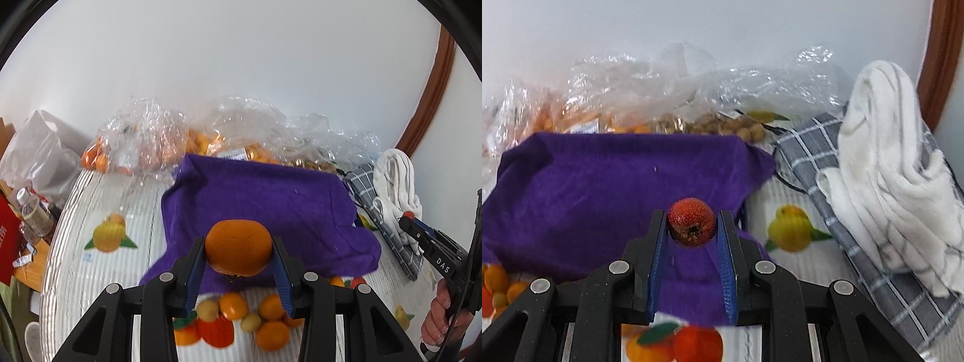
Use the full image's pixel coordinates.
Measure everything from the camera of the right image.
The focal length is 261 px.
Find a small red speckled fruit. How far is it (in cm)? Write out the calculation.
Position in the image: (691, 222)
Edge pixels: (691, 197), (691, 247)
Apparent size = 247 - 197 = 50 px
Physical size ~ 2.3 cm
Depth = focal length * physical size / apparent size = 261 * 2.3 / 50 = 12.0 cm
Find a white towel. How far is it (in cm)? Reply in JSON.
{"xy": [894, 177], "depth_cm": 19.1}
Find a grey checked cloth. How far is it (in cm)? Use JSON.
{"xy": [818, 152], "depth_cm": 29.7}
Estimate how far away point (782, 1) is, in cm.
33.3
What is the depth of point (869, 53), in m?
0.356
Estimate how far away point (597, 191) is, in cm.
31.9
